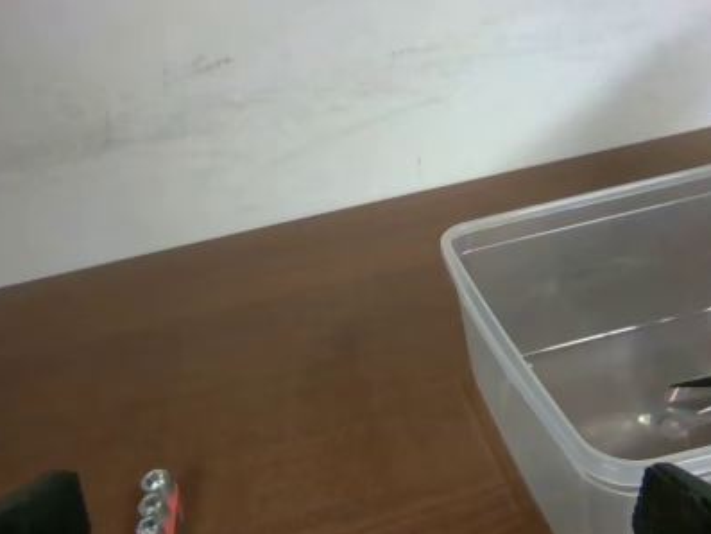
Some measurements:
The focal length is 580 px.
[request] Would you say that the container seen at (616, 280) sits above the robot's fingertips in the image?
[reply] Yes.
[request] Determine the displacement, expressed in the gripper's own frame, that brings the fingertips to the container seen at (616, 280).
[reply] Go 15.4 cm right, 7.8 cm down and 25.1 cm forward.
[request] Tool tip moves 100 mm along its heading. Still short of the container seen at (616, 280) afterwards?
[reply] yes
